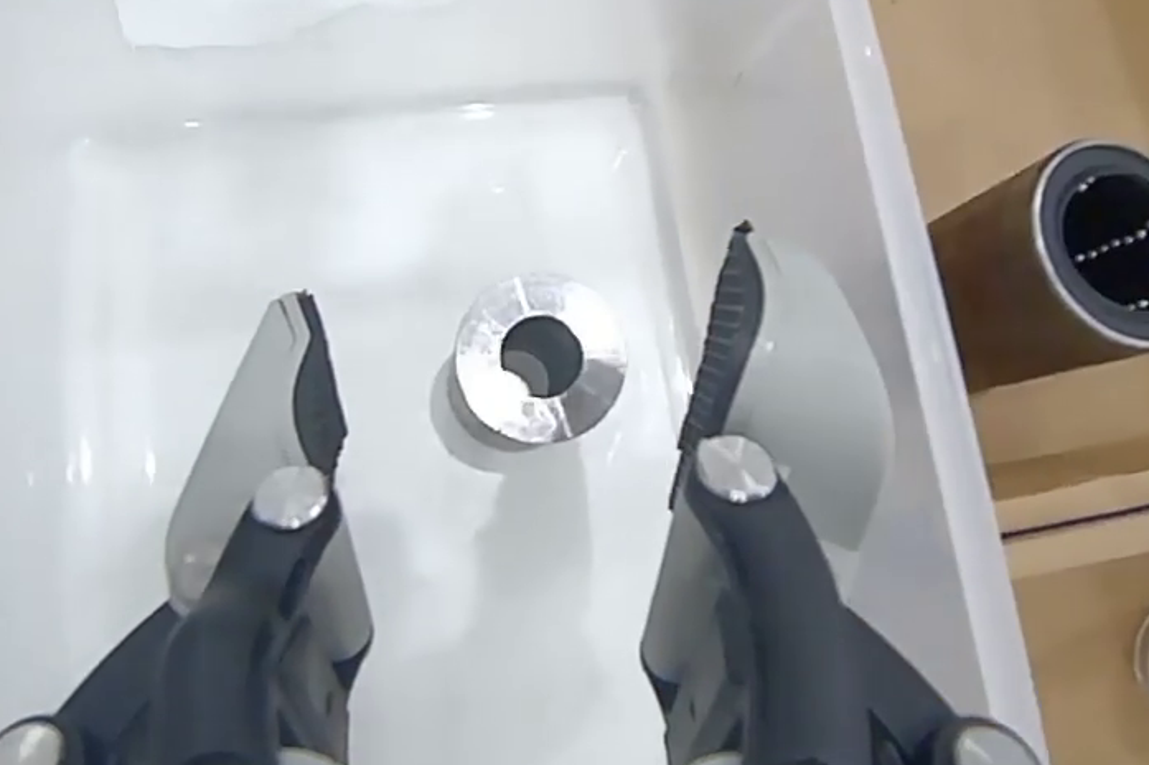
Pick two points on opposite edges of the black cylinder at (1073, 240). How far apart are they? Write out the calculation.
Physical size ≈ 4.9 cm
Endpoints: (1052, 154), (1103, 361)
Apparent size = sqrt((1103 - 1052)^2 + (361 - 154)^2) = 213 px
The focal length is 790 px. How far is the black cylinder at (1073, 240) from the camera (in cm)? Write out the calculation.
Distance = focal length * physical size / apparent size = 790 * 4.9 / 213 = 18.2 cm
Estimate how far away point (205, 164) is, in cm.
22.6
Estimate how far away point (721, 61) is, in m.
0.198
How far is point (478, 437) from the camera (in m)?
0.211
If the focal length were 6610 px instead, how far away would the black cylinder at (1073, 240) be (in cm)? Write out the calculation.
Distance = focal length * physical size / apparent size = 6610 * 4.9 / 213 = 152.1 cm
